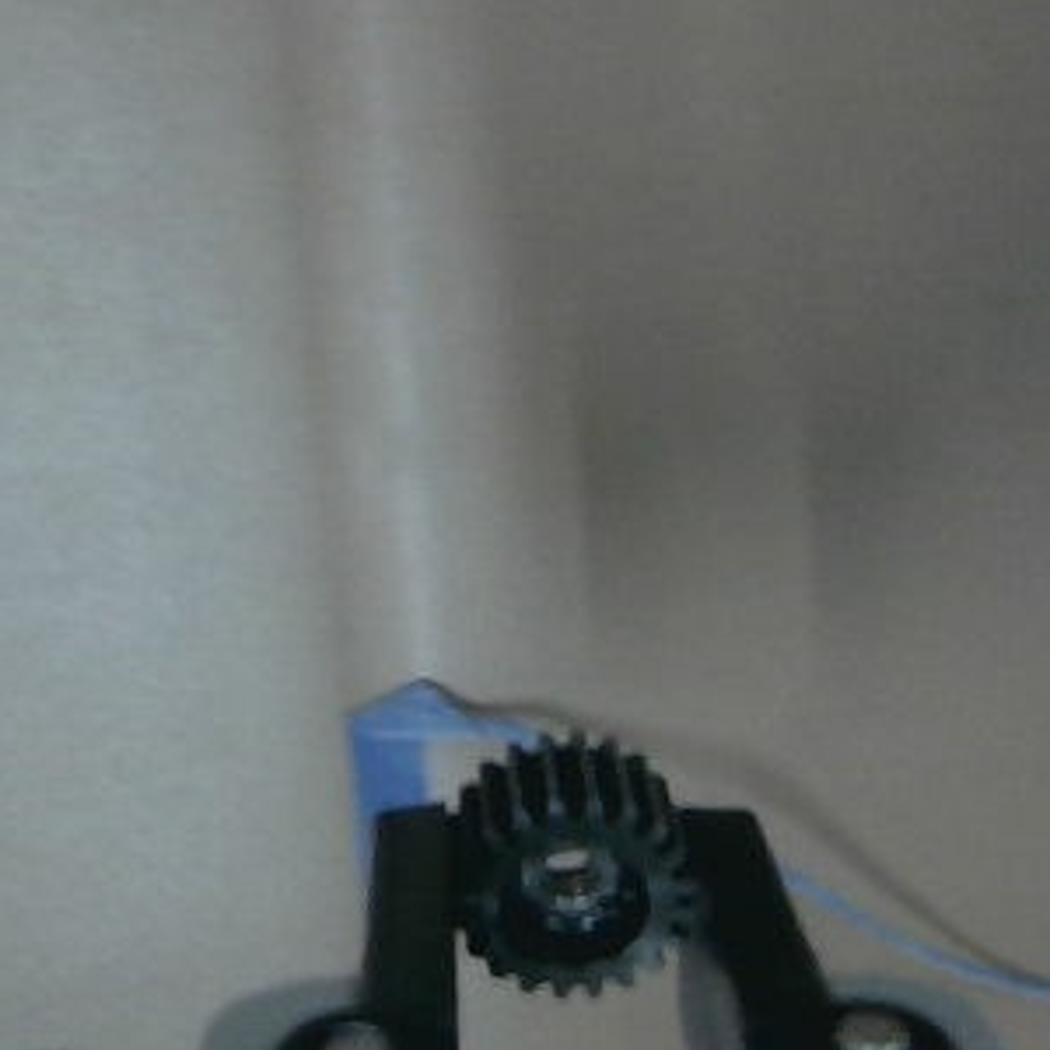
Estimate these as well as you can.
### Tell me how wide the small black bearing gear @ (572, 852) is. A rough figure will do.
19 mm

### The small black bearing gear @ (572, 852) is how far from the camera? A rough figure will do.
144 mm

